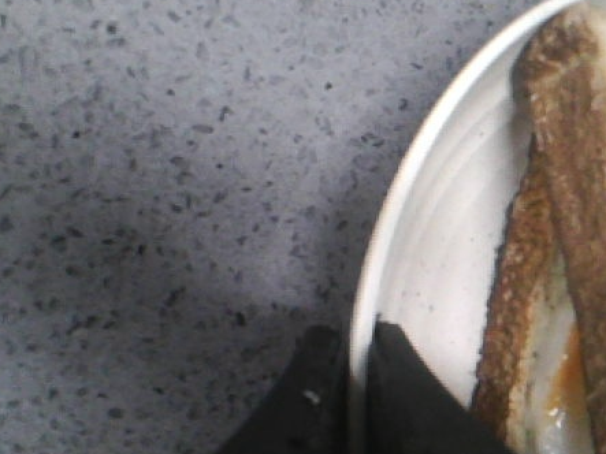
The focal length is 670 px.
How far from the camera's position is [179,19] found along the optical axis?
133 mm

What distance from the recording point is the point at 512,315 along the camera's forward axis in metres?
0.140

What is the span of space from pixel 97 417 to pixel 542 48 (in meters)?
0.116

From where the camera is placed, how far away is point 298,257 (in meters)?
0.137

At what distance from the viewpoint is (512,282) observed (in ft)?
0.469

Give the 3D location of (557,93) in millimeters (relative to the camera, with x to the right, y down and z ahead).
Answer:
(54, -28, 139)

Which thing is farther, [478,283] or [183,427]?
[478,283]

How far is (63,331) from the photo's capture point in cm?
12.0

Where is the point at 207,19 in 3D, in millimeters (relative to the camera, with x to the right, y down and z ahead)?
(-19, -41, 135)

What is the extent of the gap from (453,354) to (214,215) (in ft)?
0.191

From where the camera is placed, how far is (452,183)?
0.482 ft

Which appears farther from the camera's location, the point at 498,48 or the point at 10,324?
the point at 498,48

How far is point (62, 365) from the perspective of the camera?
0.393 ft

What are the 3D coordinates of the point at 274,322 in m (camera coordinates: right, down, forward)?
(-0.006, 0.019, 0.134)

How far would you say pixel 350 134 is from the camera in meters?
0.144

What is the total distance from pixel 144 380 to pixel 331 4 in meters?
0.086

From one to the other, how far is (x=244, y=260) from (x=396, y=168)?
0.040 meters

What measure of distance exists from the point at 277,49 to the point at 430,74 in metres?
0.037

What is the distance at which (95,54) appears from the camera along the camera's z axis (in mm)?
127

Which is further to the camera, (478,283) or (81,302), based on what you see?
(478,283)
